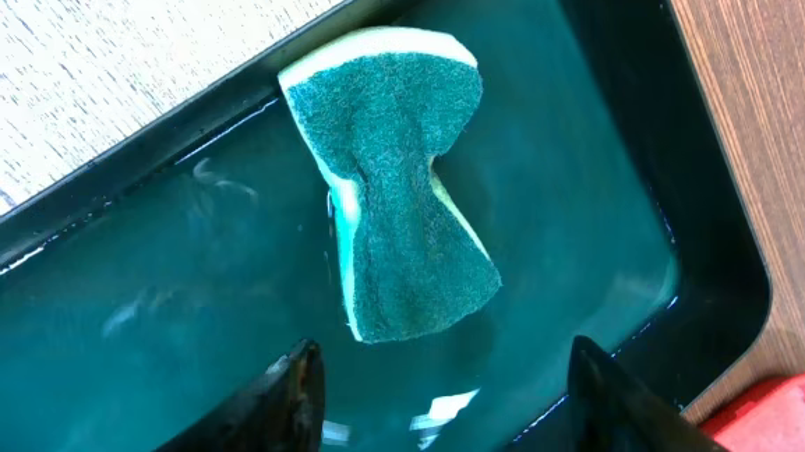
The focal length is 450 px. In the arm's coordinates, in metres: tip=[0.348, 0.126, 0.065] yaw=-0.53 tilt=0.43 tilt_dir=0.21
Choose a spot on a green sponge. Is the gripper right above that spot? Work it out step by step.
Green sponge: at (382, 89)
Going straight down, the gripper lands at: (396, 289)
Error right in the image ~ -0.006 m
Error up in the image ~ 0.058 m
Image right, in the arm's axes = (cos(yaw), sin(yaw)) = (cos(-0.53), sin(-0.53)) = (0.863, -0.506)
Image up, in the arm's axes = (-sin(yaw), cos(yaw)) = (0.506, 0.863)
Move = error right * image right + error up * image up = -0.006 * (0.863, -0.506) + 0.058 * (0.506, 0.863) = (0.024, 0.053) m
Goal = tip + move = (0.348, 0.126) + (0.024, 0.053) = (0.372, 0.179) m
Length of the move = sqrt(0.024**2 + 0.053**2) = 0.058 m
Lined up (within 0.02 m)? 0.058 >= 0.02, so no
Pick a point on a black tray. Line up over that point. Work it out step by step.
Black tray: at (692, 334)
Going straight down, the gripper lands at: (396, 289)
Error right in the image ~ 0.133 m
Error up in the image ~ -0.038 m
Image right, in the arm's axes = (cos(yaw), sin(yaw)) = (cos(-0.53), sin(-0.53)) = (0.863, -0.506)
Image up, in the arm's axes = (-sin(yaw), cos(yaw)) = (0.506, 0.863)
Move = error right * image right + error up * image up = 0.133 * (0.863, -0.506) + (-0.038) * (0.506, 0.863) = (0.096, -0.100) m
Goal = tip + move = (0.348, 0.126) + (0.096, -0.100) = (0.444, 0.026) m
Length of the move = sqrt(0.096**2 + (-0.100)**2) = 0.139 m
Lined up before moving (within 0.02 m)? 0.139 >= 0.02, so no
